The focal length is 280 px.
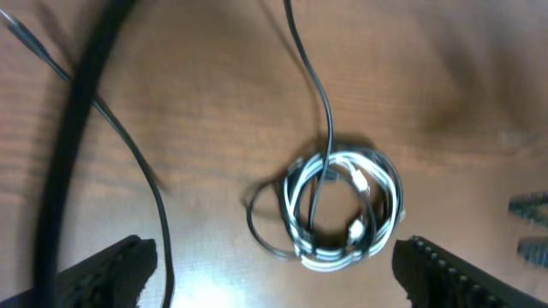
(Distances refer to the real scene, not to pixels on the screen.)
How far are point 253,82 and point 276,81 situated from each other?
0.080 feet

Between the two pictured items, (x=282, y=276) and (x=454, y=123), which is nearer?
(x=282, y=276)

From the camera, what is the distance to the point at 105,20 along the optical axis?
0.22 meters

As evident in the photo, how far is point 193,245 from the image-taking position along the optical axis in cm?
24.8

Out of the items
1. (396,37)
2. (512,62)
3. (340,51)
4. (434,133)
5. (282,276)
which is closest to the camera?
(282,276)

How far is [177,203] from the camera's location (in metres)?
0.24

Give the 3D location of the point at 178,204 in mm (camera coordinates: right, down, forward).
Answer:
(-85, 44, 244)

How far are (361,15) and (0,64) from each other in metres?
0.33

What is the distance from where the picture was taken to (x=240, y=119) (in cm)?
26.5

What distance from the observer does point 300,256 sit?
286mm

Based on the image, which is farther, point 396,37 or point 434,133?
point 434,133

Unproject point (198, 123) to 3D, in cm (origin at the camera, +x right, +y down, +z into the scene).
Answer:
(-7.0, -2.8, 25.0)

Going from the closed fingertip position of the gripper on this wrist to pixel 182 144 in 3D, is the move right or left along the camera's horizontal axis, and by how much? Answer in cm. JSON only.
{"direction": "left", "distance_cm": 8.1}

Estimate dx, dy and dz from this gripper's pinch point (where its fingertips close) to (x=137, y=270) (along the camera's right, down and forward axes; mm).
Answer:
(-47, 7, 0)

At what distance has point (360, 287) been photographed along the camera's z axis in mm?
315

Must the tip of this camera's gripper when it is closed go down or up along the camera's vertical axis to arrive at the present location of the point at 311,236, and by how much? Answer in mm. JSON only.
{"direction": "down", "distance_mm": 48}

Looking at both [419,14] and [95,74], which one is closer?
[95,74]

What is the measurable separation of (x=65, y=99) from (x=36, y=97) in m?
0.02

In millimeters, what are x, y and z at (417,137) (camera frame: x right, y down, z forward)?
(178, -22, 348)

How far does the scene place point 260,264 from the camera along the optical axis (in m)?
0.27

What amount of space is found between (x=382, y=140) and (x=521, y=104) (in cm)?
28.1

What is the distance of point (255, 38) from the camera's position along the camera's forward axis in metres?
0.27

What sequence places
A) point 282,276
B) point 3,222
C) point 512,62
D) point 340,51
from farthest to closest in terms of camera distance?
point 512,62 → point 340,51 → point 282,276 → point 3,222

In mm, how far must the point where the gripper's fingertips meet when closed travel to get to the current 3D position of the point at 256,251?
185

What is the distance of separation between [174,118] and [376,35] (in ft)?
0.81

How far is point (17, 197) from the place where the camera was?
203 mm

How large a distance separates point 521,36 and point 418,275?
20.71 inches
